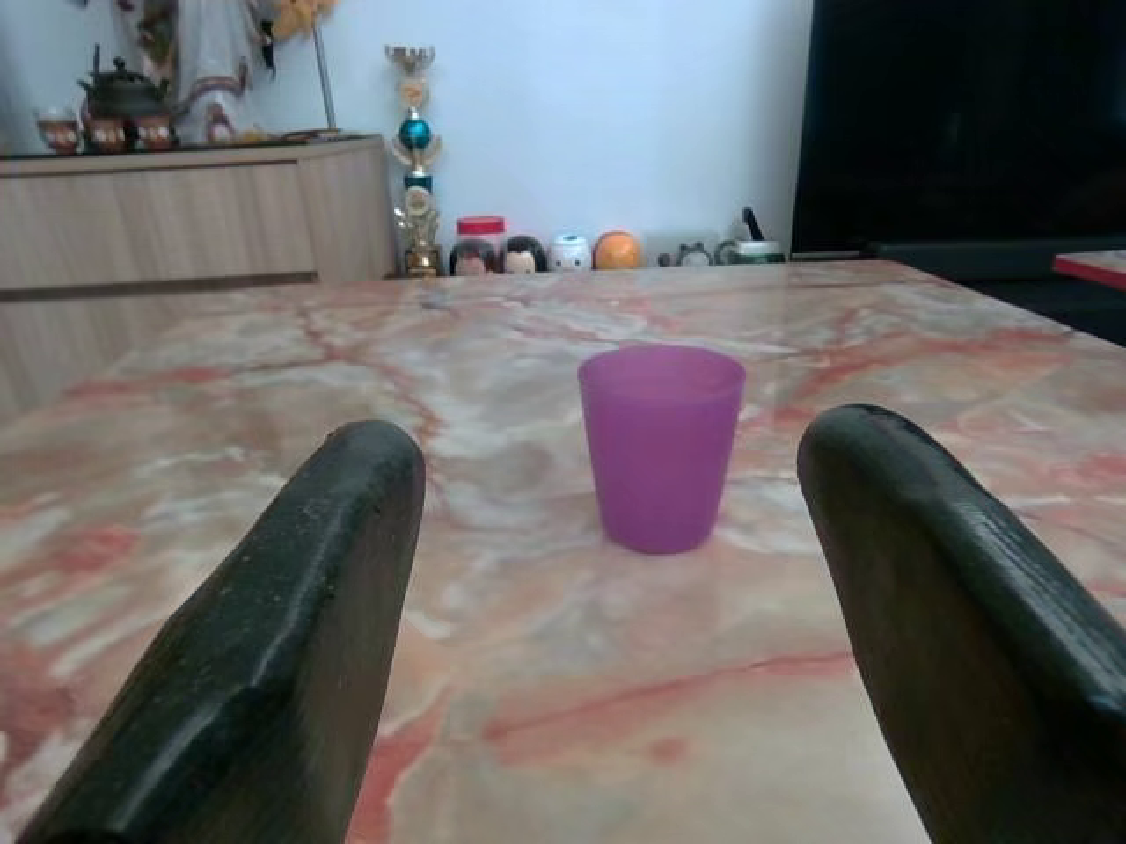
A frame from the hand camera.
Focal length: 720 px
- Please, the length of the cup? A rough figure will do.
- about 10 cm
- Looking at the picture, what's the actual width of the cup? A rough figure will do.
- about 6 cm
